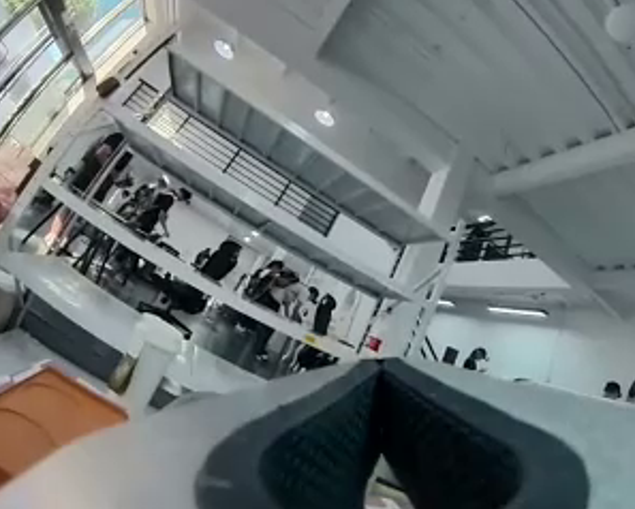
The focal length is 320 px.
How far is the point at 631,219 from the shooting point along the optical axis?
2.082 metres

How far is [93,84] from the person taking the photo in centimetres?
564.2

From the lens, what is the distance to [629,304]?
135.55 inches

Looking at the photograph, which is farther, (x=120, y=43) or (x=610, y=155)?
(x=120, y=43)

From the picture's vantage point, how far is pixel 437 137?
2.444 metres

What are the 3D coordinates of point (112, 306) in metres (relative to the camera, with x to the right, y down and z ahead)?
(-1.098, 0.302, 1.653)

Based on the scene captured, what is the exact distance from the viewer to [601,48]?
1109mm

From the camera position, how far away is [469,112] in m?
2.123

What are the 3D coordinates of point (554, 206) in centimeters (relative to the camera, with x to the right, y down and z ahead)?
(226.0, -40.4, 256.7)

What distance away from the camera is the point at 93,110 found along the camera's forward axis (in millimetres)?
1231

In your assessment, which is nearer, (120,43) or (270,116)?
(270,116)

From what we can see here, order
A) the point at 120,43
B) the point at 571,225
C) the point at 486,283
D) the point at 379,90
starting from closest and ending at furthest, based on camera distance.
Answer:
the point at 379,90 → the point at 571,225 → the point at 486,283 → the point at 120,43

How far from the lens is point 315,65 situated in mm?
2196

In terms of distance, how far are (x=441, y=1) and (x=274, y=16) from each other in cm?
127.4

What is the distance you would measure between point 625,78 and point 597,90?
0.640 feet

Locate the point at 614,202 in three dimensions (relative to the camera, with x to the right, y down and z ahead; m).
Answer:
(2.516, -0.366, 2.043)

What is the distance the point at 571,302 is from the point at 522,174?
136.69 inches

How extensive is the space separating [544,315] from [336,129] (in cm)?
589.1

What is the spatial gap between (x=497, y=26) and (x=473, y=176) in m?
1.400

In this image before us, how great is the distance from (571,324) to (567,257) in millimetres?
1980

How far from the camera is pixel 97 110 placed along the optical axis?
48.87 inches

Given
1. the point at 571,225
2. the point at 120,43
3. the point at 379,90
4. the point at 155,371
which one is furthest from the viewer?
the point at 120,43

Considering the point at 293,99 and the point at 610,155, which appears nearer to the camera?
the point at 610,155
